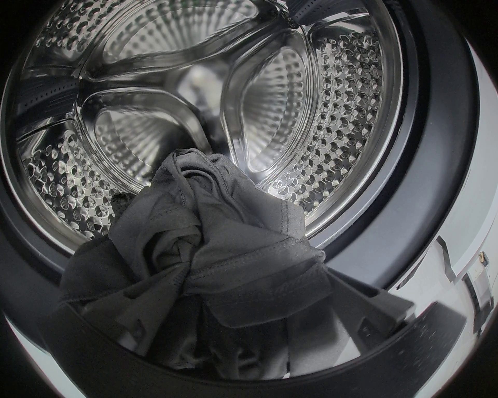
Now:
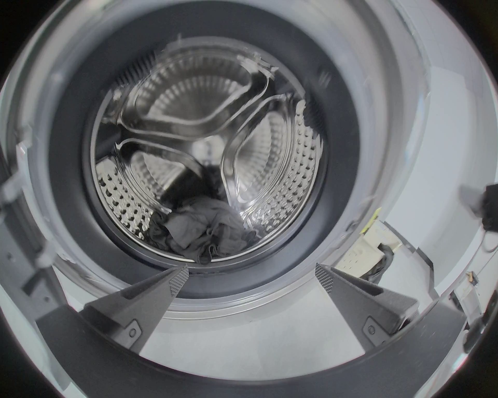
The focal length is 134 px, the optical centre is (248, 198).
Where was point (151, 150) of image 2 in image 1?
[120, 101]
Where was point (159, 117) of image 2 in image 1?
[131, 55]
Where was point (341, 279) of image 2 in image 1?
on the gripper
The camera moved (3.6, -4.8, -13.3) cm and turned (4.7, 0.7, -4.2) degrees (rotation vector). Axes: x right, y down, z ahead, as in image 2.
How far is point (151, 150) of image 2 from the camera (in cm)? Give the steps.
Same point in image 1: (120, 101)
Lens distortion: too large to triangulate
Depth by eye ≈ 29.3 cm
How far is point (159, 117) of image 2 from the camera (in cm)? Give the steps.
Same point in image 1: (131, 55)
Lens distortion: too large to triangulate
Depth by eye ≈ 25.0 cm
